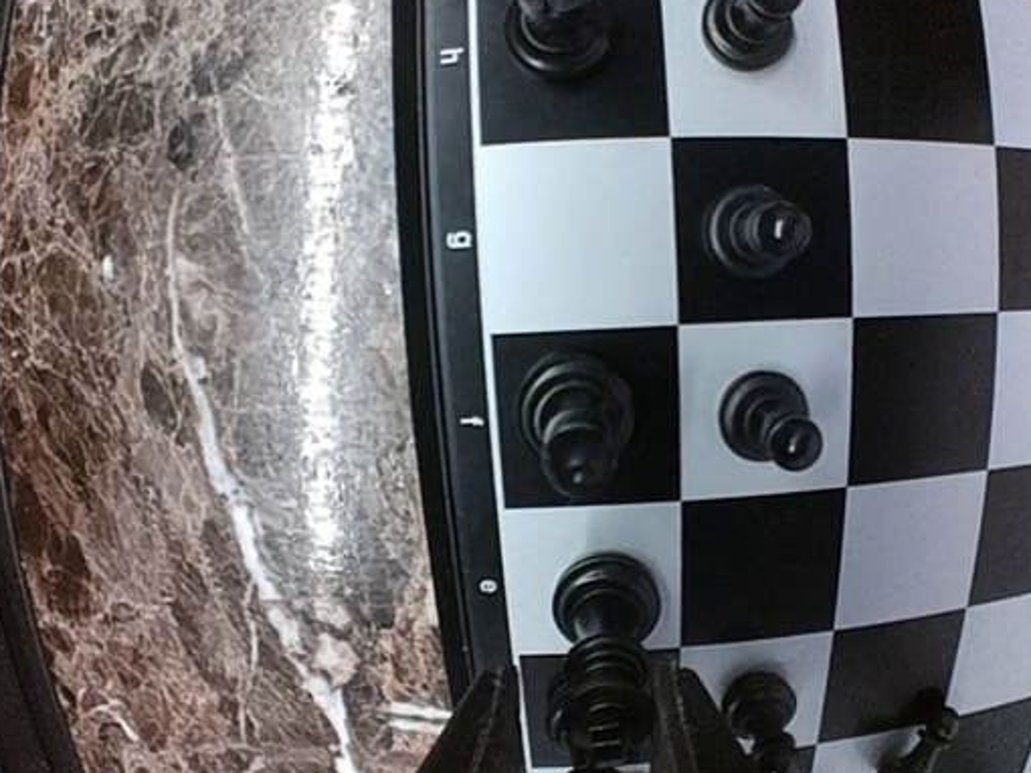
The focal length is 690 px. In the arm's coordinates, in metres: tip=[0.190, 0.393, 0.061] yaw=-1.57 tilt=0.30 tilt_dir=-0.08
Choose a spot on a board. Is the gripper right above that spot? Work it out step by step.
Board: at (999, 118)
Spot straight below the gripper: (586, 699)
Offset right in the picture ≈ 0.079 m
Offset up in the picture ≈ 0.092 m
Picture right, in the arm's axes = (cos(yaw), sin(yaw)) = (cos(-1.57), sin(-1.57)) = (0.001, -1.000)
Picture up, in the arm's axes = (-sin(yaw), cos(yaw)) = (1.000, 0.001)
Move = offset right * picture right + offset up * picture up = 0.079 * (0.001, -1.000) + 0.092 * (1.000, 0.001) = (0.092, -0.079) m
Target = tip + move = (0.190, 0.393) + (0.092, -0.079) = (0.282, 0.314) m
Distance to move = sqrt(0.092^2 + (-0.079)^2) = 0.121 m
Lined up (within 0.02 m)? 0.121 >= 0.02, so no
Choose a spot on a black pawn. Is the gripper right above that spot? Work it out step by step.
Black pawn: at (748, 27)
Spot straight below the gripper: (586, 699)
Offset right in the picture ≈ 0.026 m
Offset up in the picture ≈ 0.100 m
Picture right, in the arm's axes = (cos(yaw), sin(yaw)) = (cos(-1.57), sin(-1.57)) = (0.001, -1.000)
Picture up, in the arm's axes = (-sin(yaw), cos(yaw)) = (1.000, 0.001)
Move = offset right * picture right + offset up * picture up = 0.026 * (0.001, -1.000) + 0.100 * (1.000, 0.001) = (0.100, -0.026) m
Target = tip + move = (0.190, 0.393) + (0.100, -0.026) = (0.290, 0.367) m
Distance to move = sqrt(0.100^2 + (-0.026)^2) = 0.103 m
Lined up (within 0.02 m)? 0.103 >= 0.02, so no
